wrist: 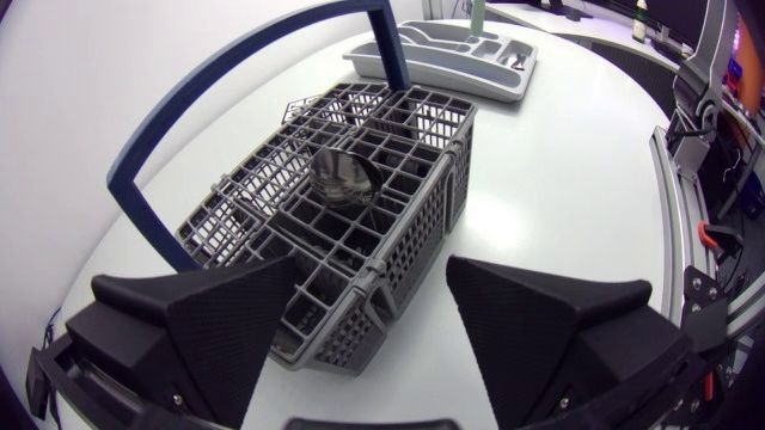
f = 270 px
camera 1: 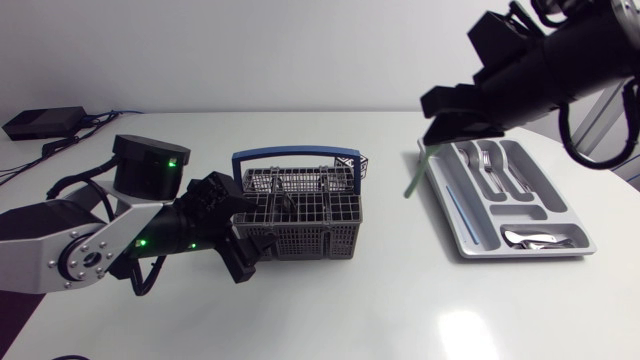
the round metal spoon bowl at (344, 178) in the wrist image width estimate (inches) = 1.5
